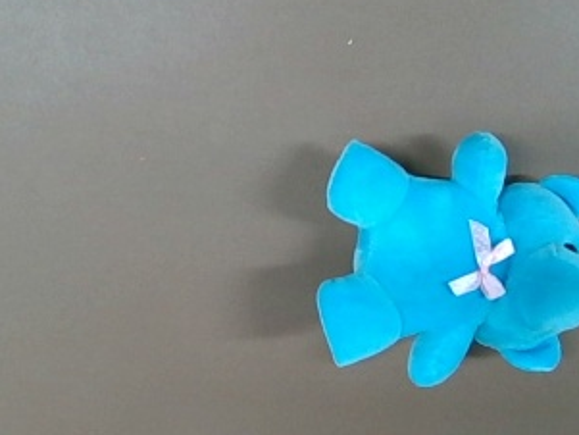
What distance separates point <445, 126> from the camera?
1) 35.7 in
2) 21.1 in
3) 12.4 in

2) 21.1 in

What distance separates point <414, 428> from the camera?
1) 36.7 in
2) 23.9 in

2) 23.9 in

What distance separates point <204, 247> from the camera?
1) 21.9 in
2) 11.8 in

1) 21.9 in

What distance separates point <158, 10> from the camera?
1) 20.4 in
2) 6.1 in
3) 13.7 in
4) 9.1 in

1) 20.4 in

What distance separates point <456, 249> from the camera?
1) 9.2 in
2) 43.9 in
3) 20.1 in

3) 20.1 in

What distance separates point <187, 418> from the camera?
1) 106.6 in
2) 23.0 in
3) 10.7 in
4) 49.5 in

2) 23.0 in

